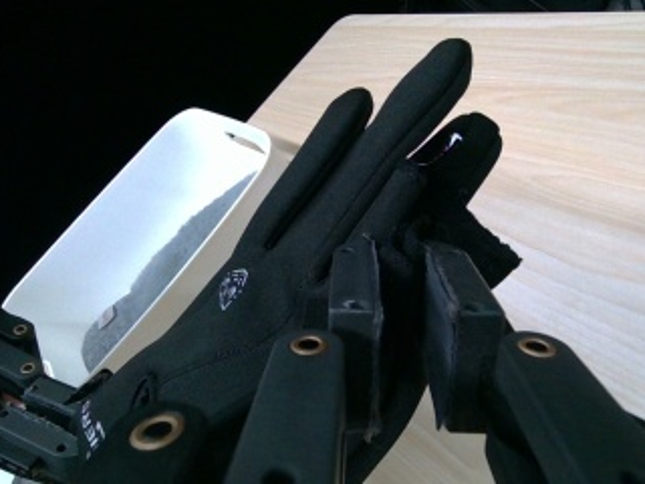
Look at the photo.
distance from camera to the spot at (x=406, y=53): 0.485 m
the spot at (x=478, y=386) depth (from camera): 0.072 m
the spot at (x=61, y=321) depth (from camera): 0.463 m
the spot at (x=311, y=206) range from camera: 0.135 m
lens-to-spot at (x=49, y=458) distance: 0.172 m
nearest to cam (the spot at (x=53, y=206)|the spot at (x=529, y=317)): the spot at (x=529, y=317)
